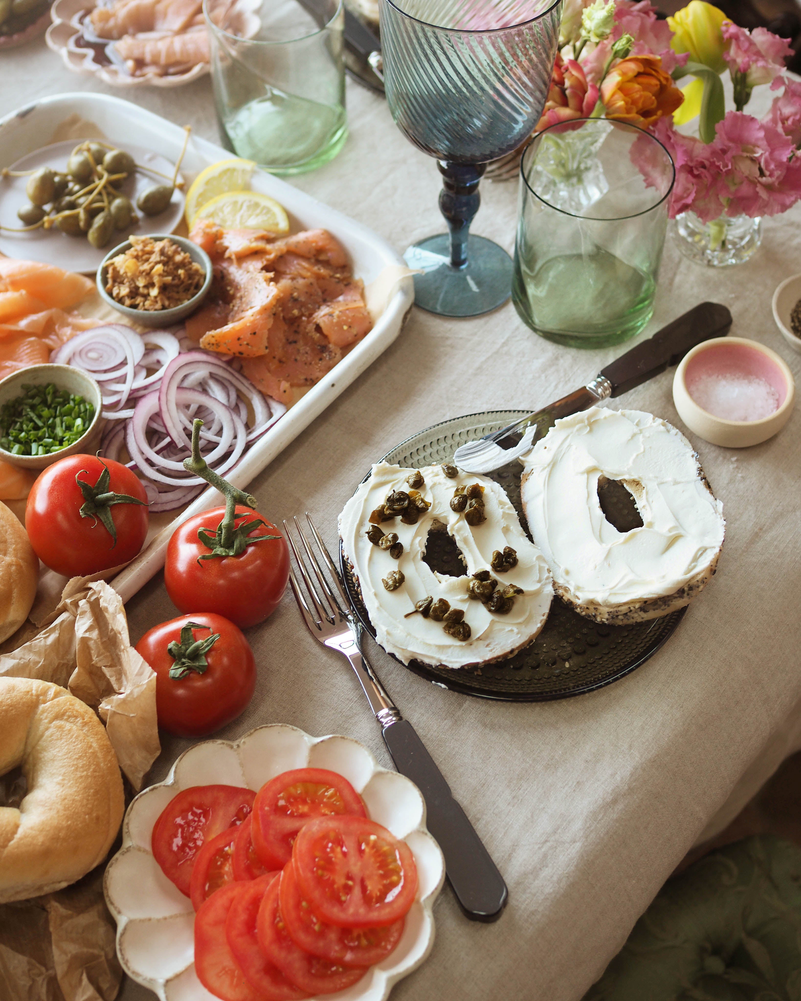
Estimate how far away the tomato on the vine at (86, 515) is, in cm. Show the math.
Endpoints: (84, 454), (84, 576)
Physical size ≈ 5.9 cm
Size in the image = 576 - 454 = 122 px
Focal length ≈ 1180 px
Depth = focal length × physical size / size in the image = 1180 × 5.9 / 122 = 57.1 cm
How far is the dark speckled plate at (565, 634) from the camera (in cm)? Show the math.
Endpoints: (354, 610), (684, 610)
Physical size ≈ 15.6 cm
Size in the image = 684 - 354 = 330 px
Depth = focal length × physical size / size in the image = 1180 × 15.6 / 330 = 55.8 cm
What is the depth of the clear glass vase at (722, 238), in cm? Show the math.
Endpoints: (673, 234), (760, 240)
Physical size ≈ 5.3 cm
Size in the image = √((760 - 673)² + (240 - 234)²) = 87 px
Depth = focal length × physical size / size in the image = 1180 × 5.3 / 87 = 71.9 cm
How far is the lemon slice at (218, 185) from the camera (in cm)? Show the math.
Endpoints: (185, 207), (255, 163)
Physical size ≈ 5.2 cm
Size in the image = √((255 - 185)² + (207 - 163)²) = 83 px
Depth = focal length × physical size / size in the image = 1180 × 5.2 / 83 = 73.9 cm
